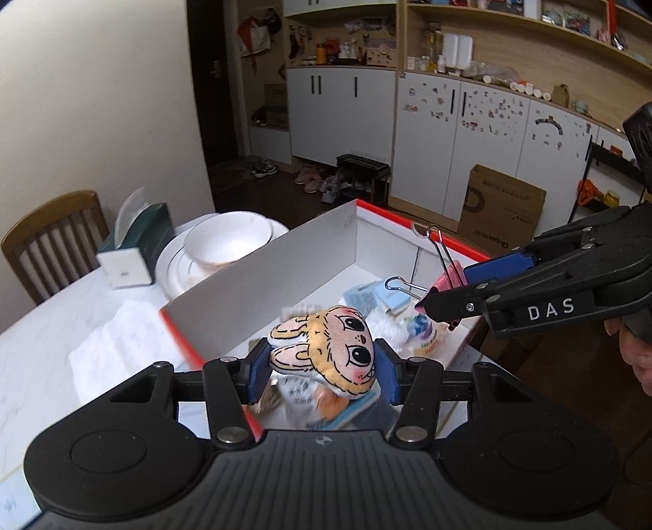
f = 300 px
Pixel (106, 247) is at a depth of 15.5 in.
The distance from the camera to pixel (490, 157) comes out to 57.7 in.
Pixel (326, 247) lies at a distance from pixel (548, 463) of about 14.5 in.
Seen from the camera, pixel (161, 190) lies further off than pixel (326, 247) by about 28.4 in.
From the lens, pixel (395, 198) is about 82.5 in away.
